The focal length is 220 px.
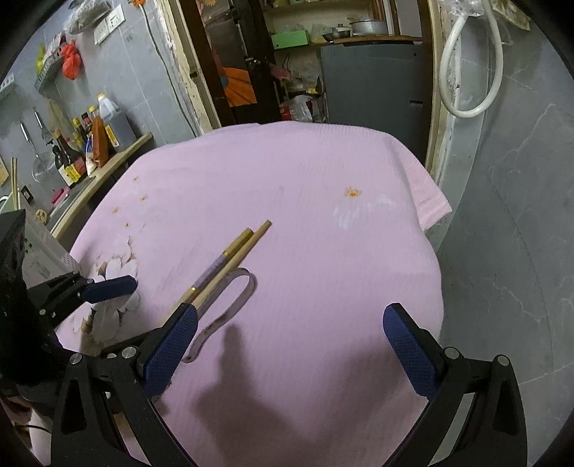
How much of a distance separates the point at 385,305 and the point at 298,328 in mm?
54

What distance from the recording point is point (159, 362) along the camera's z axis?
6.5cm

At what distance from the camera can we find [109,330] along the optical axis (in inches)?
5.58

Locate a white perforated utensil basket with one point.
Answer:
(47, 252)

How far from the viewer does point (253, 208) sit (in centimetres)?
19.9

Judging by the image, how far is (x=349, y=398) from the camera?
91 millimetres

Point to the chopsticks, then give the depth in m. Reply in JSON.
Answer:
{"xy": [230, 262], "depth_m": 0.162}

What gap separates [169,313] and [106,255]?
156mm

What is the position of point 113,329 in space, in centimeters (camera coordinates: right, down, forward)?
(-15.8, 7.9, 14.2)

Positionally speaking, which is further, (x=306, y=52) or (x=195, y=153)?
(x=306, y=52)

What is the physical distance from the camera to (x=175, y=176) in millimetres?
267

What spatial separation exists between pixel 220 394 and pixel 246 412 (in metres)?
0.02

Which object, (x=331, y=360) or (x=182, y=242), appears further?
(x=182, y=242)

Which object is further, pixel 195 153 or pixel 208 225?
pixel 195 153

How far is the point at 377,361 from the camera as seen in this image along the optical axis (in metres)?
0.10

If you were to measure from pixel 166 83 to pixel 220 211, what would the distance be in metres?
0.61

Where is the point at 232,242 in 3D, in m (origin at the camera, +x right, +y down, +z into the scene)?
(-0.045, 0.000, 0.174)

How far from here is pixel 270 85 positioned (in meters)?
1.12

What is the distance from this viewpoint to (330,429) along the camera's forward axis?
0.268 ft
